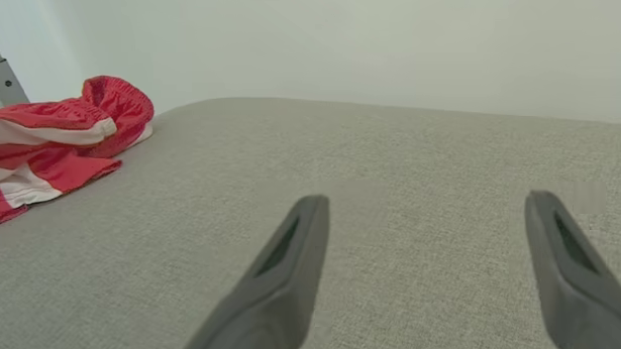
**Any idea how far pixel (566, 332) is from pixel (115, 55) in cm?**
They're about 109.7 centimeters apart.

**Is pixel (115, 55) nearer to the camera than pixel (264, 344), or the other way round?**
Pixel (264, 344) is the nearer one.

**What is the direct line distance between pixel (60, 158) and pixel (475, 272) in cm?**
approx 41.0 centimeters

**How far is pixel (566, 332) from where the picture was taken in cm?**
7.6 centimeters, roughly.

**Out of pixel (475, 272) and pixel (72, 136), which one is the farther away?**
Pixel (72, 136), by depth.

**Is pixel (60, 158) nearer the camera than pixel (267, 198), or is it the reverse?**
Should be pixel (267, 198).

